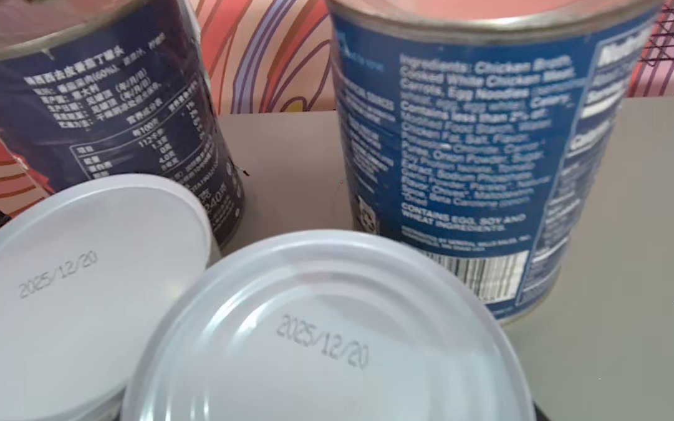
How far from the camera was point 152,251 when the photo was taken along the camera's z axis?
0.115 meters

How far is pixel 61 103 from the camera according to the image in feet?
0.393

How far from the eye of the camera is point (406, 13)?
0.275ft

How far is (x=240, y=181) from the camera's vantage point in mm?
212

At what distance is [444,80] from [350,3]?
0.086 ft

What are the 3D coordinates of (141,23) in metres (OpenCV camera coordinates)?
(-0.060, -0.054, 0.122)

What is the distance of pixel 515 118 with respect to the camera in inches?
3.53

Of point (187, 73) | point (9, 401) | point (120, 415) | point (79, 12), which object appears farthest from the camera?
point (187, 73)

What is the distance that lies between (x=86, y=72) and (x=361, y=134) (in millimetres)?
82

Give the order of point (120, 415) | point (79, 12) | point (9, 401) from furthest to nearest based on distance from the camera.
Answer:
1. point (79, 12)
2. point (9, 401)
3. point (120, 415)

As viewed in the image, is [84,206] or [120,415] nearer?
[120,415]

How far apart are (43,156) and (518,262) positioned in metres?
0.154

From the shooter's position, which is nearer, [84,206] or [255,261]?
[255,261]

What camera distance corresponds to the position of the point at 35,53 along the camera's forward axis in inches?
4.29

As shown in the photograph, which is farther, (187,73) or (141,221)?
(187,73)

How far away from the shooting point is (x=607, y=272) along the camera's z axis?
0.167 metres

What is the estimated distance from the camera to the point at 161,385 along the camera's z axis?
0.245 ft

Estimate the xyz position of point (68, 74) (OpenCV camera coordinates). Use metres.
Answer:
(-0.077, -0.037, 0.115)

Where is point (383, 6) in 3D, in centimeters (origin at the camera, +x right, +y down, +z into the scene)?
(1.0, -4.2, 8.9)

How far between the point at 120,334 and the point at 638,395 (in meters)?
0.153

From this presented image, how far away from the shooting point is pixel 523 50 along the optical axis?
0.078 metres

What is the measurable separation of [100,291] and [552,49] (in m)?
0.117

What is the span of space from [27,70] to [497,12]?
0.123m
